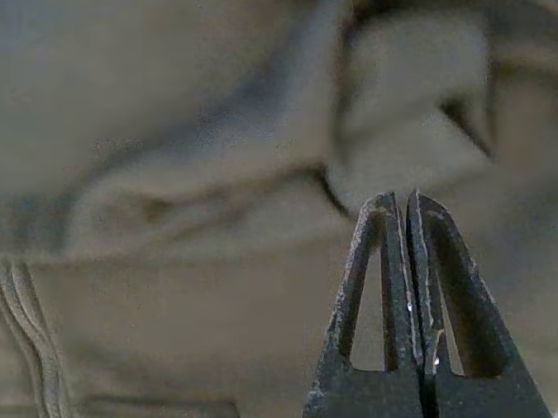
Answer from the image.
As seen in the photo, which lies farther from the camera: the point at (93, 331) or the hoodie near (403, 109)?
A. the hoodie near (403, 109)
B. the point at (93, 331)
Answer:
B
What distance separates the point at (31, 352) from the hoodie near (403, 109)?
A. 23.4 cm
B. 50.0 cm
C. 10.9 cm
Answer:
A
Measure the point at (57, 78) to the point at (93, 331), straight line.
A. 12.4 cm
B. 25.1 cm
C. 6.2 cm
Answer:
A
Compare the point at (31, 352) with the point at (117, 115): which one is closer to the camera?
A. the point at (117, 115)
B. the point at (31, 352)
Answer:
A
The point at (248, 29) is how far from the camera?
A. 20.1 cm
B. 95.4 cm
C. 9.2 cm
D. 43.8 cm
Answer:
A
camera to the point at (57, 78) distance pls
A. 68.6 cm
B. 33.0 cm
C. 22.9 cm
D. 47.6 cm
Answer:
C
